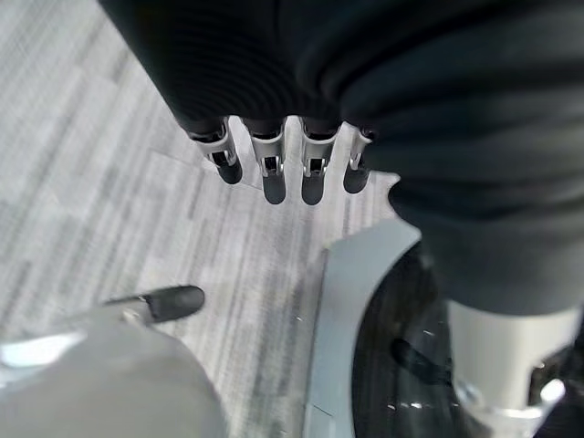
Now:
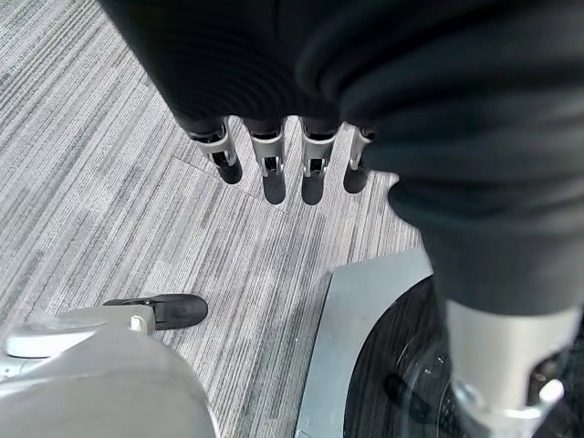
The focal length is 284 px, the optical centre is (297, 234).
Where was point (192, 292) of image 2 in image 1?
[188, 283]
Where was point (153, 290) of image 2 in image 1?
[147, 285]
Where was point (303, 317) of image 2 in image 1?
[303, 296]
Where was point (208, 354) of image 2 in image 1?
[211, 342]
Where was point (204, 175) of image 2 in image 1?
[185, 166]
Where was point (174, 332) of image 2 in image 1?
[174, 324]
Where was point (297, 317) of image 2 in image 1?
[298, 296]
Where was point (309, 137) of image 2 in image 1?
on the gripper
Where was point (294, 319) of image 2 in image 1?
[294, 299]
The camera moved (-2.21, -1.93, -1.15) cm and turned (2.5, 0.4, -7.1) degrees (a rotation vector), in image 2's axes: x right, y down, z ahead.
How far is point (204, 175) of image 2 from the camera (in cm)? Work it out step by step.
Match in image 1: (185, 166)
Lens distortion: small
Corrected for the turn = (185, 166) rotated by (-2.5, -0.4, 7.1) degrees = (192, 166)
Disparity in x = 192 - 204 = -12 px
Pixels from centre = 192 - 297 = -105 px
Depth = (focal length * move right - pixels from centre * move ahead) / disparity = (284 * (-2.21) - (-105) * (-1.15)) / (-12) = (-627.64 - 120.75) / (-12) = -748.39 / (-12) = 62.4 cm
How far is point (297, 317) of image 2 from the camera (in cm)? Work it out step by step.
Match in image 1: (298, 296)
Lens distortion: small
Corrected for the turn = (298, 296) rotated by (-2.5, -0.4, 7.1) degrees = (287, 309)
Disparity in x = 287 - 297 = -10 px
Pixels from centre = 287 - 297 = -10 px
Depth = (focal length * move right - pixels from centre * move ahead) / disparity = (284 * (-2.21) - (-10) * (-1.15)) / (-10) = (-627.64 - 11.5) / (-10) = -639.14 / (-10) = 63.9 cm
